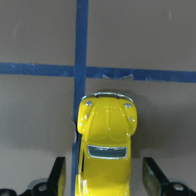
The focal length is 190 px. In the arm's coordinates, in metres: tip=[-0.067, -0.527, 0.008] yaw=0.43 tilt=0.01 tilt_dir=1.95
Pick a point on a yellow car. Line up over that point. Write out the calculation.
Yellow car: at (107, 127)
Spot straight below the gripper: (103, 166)
Error right in the image ≈ 0.003 m
Error up in the image ≈ 0.037 m
Image right, in the arm's axes = (cos(yaw), sin(yaw)) = (cos(0.43), sin(0.43)) = (0.909, 0.417)
Image up, in the arm's axes = (-sin(yaw), cos(yaw)) = (-0.417, 0.909)
Move = error right × image right + error up × image up = 0.003 × (0.909, 0.417) + 0.037 × (-0.417, 0.909) = (-0.013, 0.035) m
Goal = tip + move = (-0.067, -0.527) + (-0.013, 0.035) = (-0.080, -0.492) m
Length of the move = √((-0.013)² + 0.035²) = 0.037 m
Lined up before moving (within 0.02 m)? 0.037 ≥ 0.02, so no
